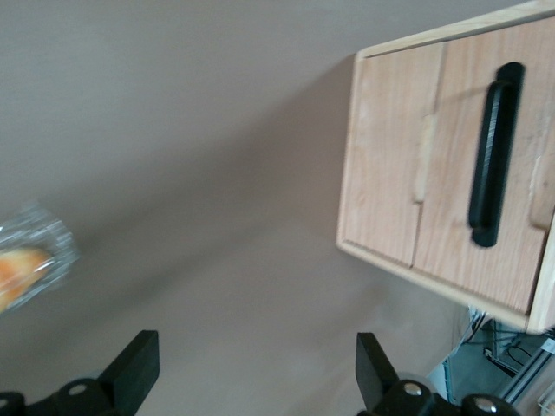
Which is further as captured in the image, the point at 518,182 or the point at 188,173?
the point at 188,173

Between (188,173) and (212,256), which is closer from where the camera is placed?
(188,173)

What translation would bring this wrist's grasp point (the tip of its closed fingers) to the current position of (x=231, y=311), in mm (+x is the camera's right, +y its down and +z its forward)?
(-64, 105, 370)

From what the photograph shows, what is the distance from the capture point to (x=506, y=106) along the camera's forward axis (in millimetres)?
358

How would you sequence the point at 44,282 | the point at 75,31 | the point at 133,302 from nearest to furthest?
the point at 75,31
the point at 44,282
the point at 133,302

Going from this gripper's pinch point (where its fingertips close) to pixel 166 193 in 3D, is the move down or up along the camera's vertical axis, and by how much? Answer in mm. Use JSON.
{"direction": "up", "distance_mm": 77}

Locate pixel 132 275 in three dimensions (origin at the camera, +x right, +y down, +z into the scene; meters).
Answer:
(-0.194, 0.082, 0.441)

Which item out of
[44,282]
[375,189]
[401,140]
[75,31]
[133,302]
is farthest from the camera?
[375,189]

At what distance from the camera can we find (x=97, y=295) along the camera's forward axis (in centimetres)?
42.3

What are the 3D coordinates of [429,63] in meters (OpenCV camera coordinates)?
(0.196, -0.195, 0.438)

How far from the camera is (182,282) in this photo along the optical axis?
48.0 cm

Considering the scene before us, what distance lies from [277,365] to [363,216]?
0.31 m

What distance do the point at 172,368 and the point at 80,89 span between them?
393 millimetres

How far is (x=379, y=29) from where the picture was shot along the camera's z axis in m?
0.57

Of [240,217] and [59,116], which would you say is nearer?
[59,116]

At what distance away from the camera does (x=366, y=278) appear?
698 millimetres

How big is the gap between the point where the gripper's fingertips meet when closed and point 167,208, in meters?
0.32

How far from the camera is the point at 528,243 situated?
1.190 ft

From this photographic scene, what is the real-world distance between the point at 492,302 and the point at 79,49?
1.812ft

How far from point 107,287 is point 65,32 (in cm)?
29.5

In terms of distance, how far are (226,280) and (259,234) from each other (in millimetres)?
87

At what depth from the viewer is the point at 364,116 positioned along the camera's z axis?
21.54 inches

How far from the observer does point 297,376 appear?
0.64m

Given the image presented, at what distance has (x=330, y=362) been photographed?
0.69 m

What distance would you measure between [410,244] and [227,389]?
0.38m

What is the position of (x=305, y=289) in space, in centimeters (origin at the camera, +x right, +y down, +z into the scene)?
(4.7, 14.0, 61.0)

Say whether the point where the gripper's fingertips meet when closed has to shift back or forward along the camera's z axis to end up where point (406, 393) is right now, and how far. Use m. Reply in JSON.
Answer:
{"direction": "back", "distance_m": 0.064}
